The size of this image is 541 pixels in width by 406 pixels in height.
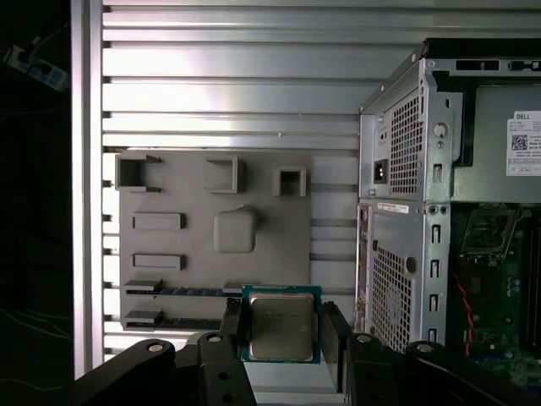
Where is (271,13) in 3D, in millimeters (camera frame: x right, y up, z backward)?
(3, 219, -373)

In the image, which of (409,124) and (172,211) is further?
(172,211)

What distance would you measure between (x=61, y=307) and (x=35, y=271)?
0.164 metres

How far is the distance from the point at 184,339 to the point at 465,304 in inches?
12.55

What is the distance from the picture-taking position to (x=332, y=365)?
0.123 metres

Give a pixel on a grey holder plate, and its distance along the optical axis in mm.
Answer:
(187, 245), 380 mm

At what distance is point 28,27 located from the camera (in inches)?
47.37

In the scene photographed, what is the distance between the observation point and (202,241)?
14.95 inches

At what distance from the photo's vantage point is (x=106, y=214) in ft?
1.287

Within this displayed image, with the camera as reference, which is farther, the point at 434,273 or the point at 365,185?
the point at 365,185

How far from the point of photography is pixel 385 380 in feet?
0.279

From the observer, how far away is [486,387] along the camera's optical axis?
0.084 meters

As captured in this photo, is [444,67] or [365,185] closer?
[444,67]

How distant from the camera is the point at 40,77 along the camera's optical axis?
120.4cm

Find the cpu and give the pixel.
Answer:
(281, 331)

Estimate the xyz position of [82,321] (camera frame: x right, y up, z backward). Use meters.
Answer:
(-0.222, -0.134, -0.395)

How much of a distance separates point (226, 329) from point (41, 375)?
1.550m

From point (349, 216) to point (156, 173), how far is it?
22.4cm

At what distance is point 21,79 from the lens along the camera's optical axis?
1.204 metres
